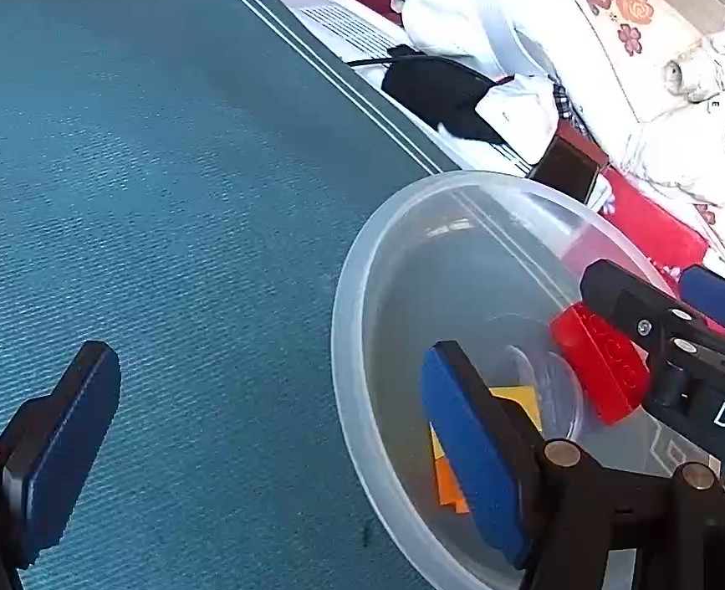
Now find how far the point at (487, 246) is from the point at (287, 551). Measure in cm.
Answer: 18.5
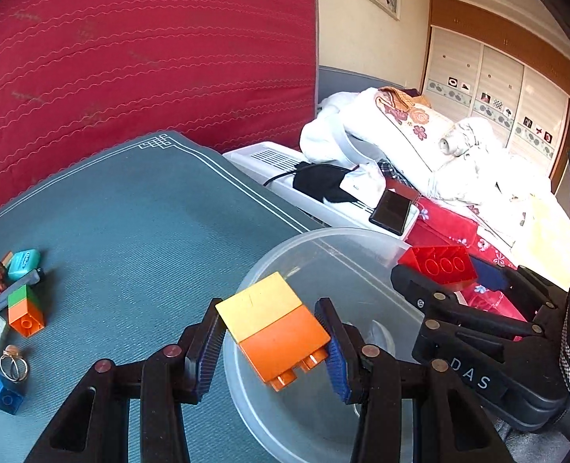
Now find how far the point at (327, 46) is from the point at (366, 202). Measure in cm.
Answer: 136.5
